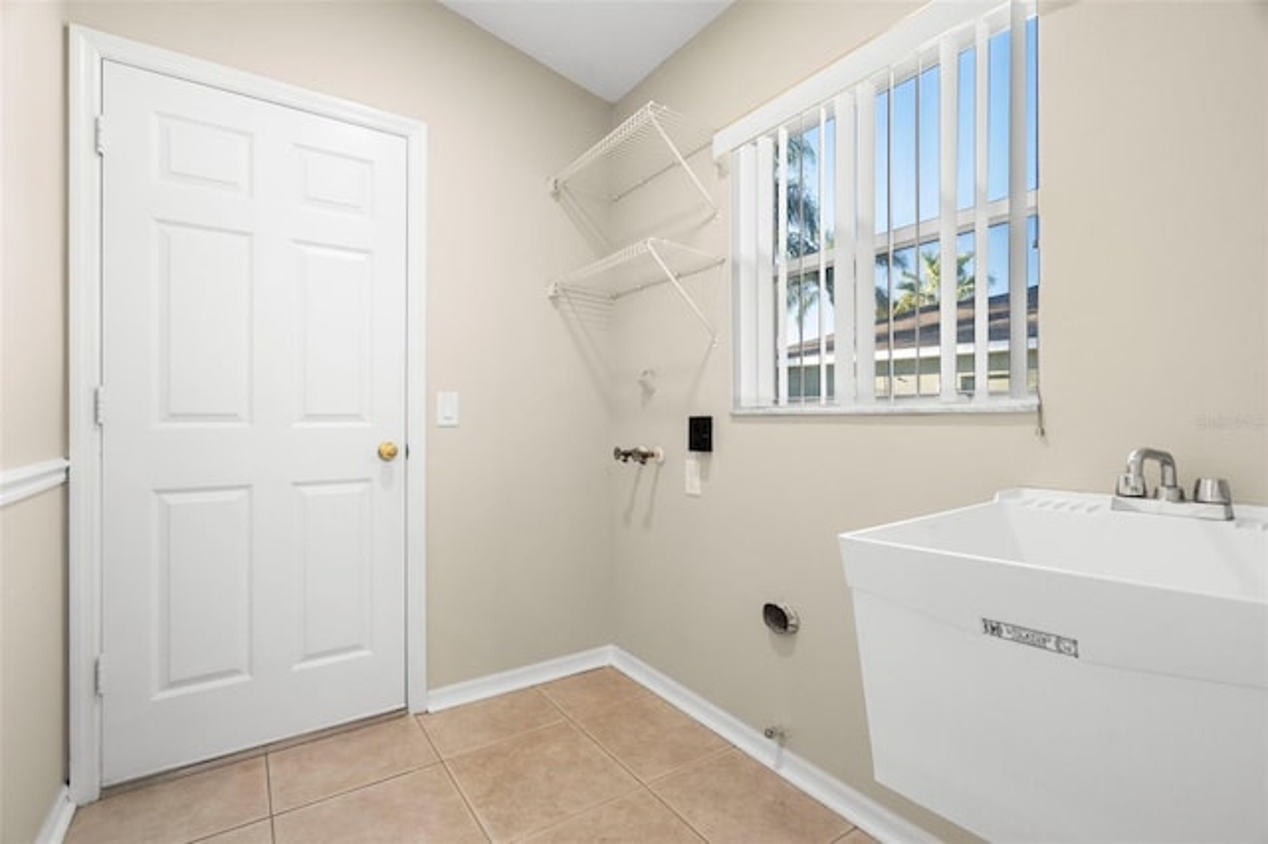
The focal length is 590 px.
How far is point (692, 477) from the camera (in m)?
2.090
